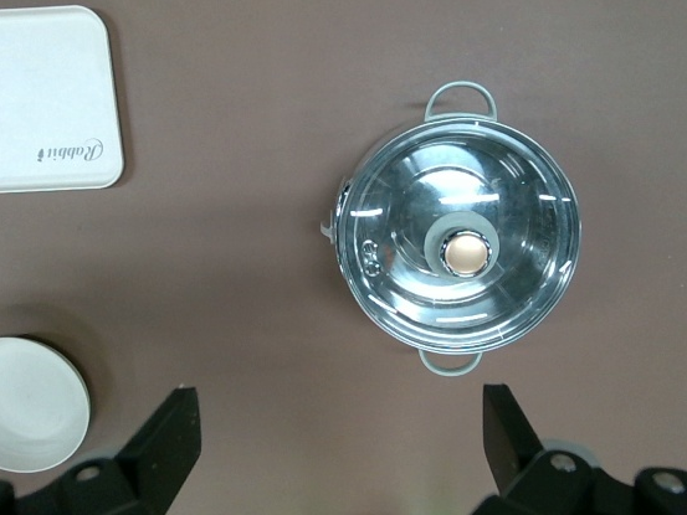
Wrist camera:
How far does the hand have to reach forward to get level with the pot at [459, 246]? It's 0.265 m.
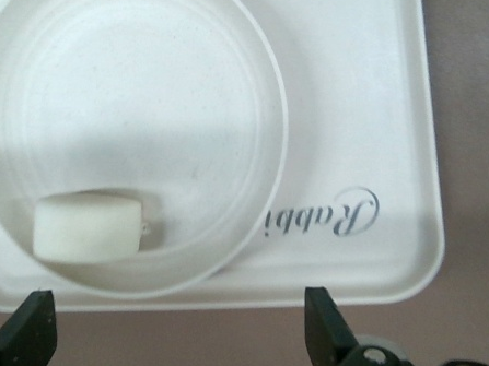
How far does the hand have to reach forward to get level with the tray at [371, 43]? It's 0.079 m.
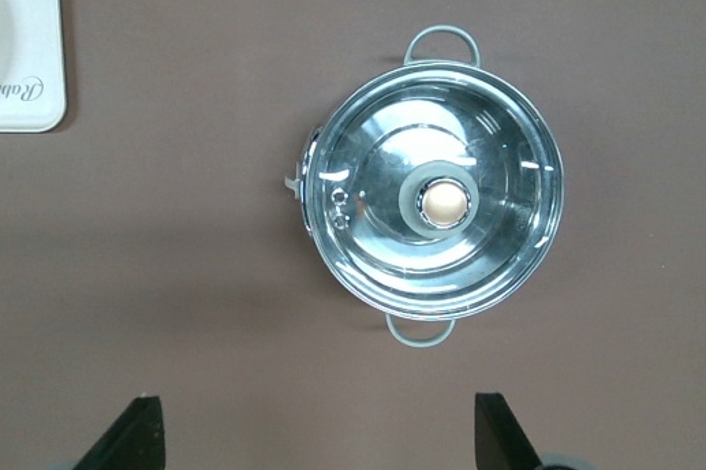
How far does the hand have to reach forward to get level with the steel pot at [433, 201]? It's 0.278 m.
